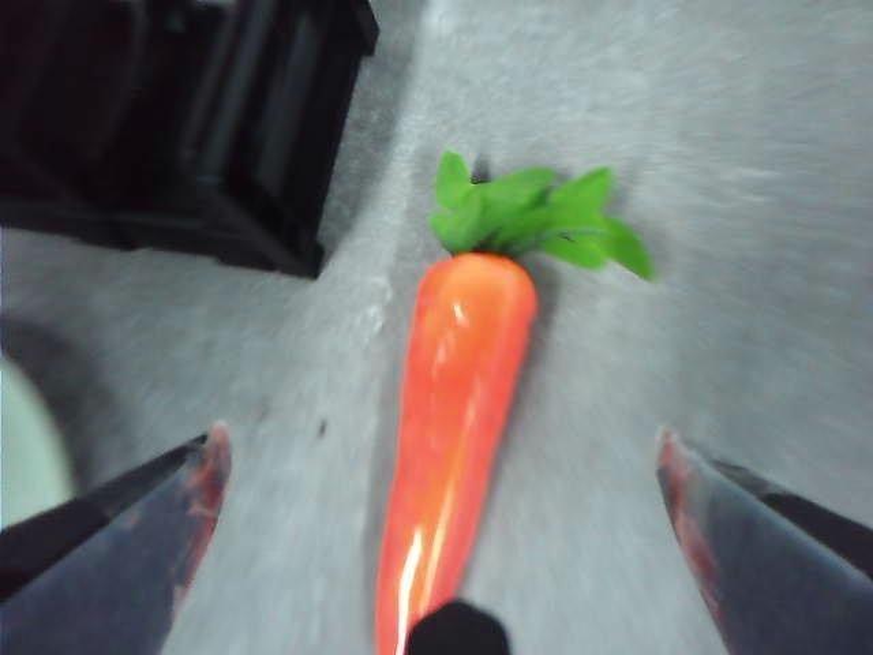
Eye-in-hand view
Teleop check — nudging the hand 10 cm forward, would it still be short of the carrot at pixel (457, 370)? No.
